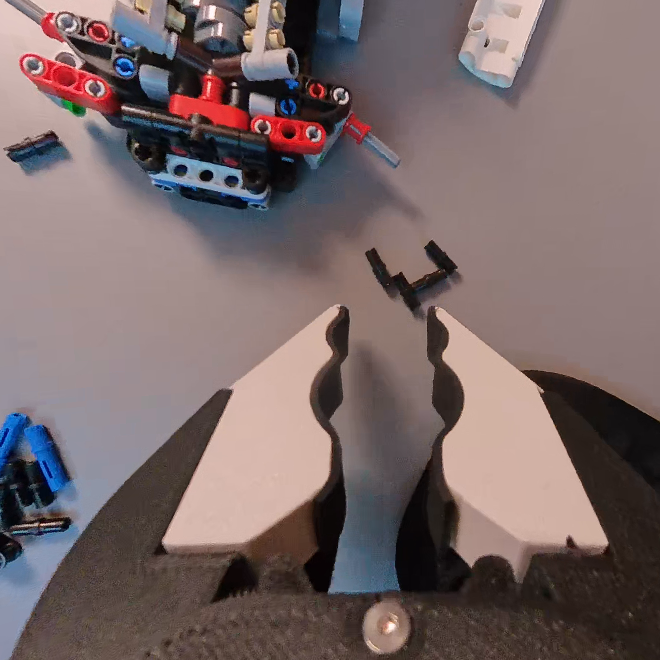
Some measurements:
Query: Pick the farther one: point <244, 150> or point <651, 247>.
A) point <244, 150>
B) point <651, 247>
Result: B) point <651, 247>
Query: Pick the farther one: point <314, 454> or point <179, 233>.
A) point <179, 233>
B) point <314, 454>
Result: A) point <179, 233>
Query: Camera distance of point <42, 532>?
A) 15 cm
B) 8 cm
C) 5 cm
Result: A) 15 cm
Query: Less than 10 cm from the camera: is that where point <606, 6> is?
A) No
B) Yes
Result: A) No
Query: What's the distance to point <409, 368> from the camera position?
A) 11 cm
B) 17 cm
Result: B) 17 cm
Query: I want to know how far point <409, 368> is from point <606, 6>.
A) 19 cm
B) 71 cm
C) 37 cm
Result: A) 19 cm
